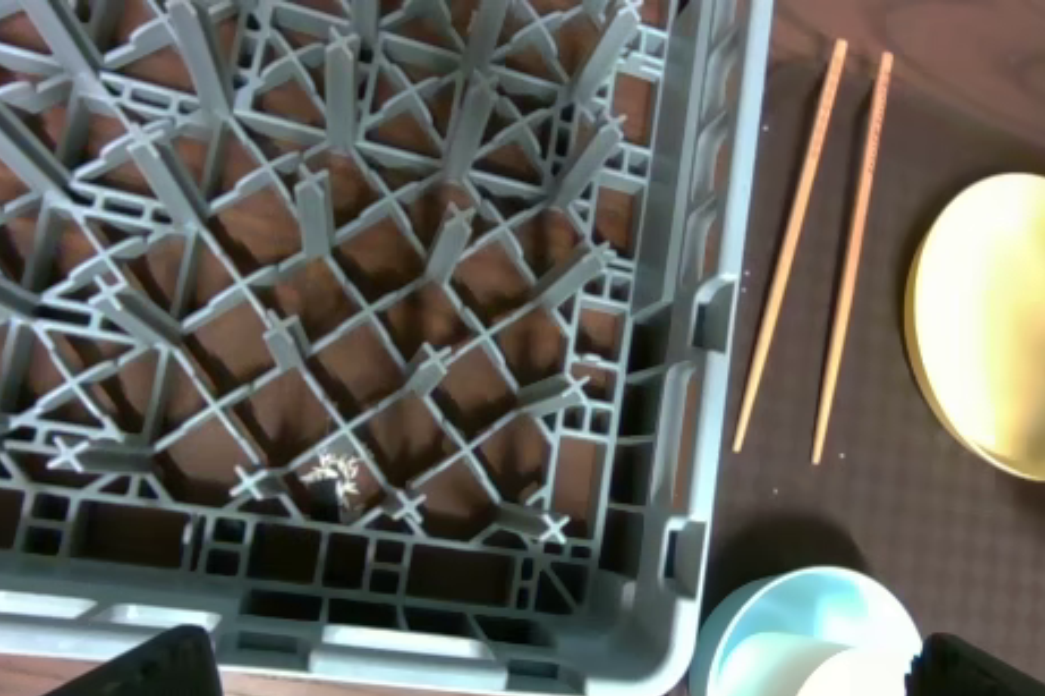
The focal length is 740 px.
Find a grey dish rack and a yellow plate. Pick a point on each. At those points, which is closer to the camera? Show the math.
Grey dish rack: at (78, 506), depth ≈ 29.2 cm
Yellow plate: at (1030, 325), depth ≈ 45.0 cm
Depths: 29.2 < 45.0
Closer to the camera: grey dish rack
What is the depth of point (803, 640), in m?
0.334
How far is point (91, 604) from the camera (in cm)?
24.3
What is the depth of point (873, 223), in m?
0.429
